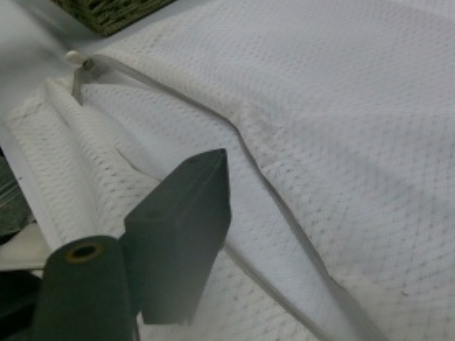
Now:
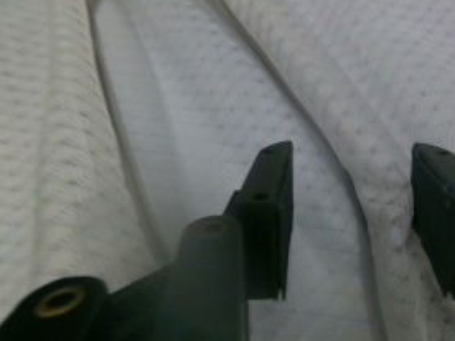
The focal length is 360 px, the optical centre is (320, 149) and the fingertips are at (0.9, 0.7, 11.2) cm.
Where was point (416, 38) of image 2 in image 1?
[252, 66]
